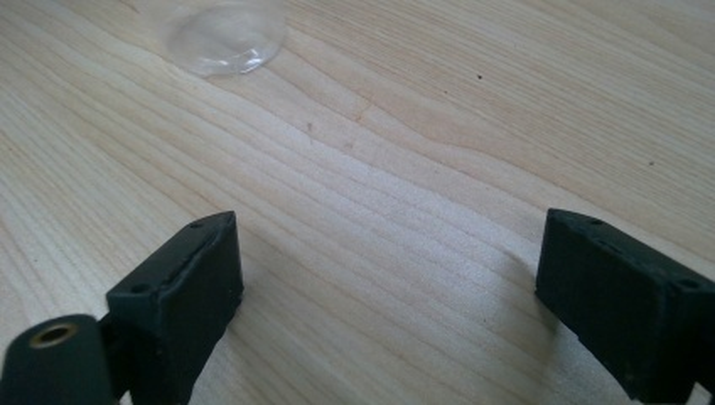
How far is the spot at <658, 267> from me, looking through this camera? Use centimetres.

Roughly 6.0 centimetres

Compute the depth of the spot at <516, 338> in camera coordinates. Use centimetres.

Roughly 9.5 centimetres

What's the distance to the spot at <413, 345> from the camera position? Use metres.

Roughly 0.094 metres

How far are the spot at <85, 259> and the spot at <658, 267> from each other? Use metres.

Roughly 0.137 metres

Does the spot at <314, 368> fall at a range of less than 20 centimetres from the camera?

Yes

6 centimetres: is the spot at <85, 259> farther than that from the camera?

Yes

